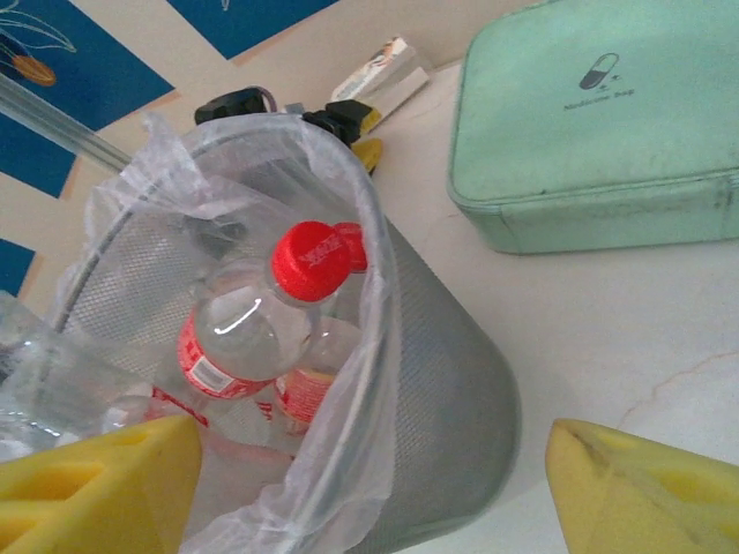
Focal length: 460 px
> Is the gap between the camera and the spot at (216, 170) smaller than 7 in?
No
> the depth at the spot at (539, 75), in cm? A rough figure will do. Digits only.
41
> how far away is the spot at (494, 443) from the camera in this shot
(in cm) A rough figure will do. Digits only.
33
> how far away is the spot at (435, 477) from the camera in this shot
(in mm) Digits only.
251
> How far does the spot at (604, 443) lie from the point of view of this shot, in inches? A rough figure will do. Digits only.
3
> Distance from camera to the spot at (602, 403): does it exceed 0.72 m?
No
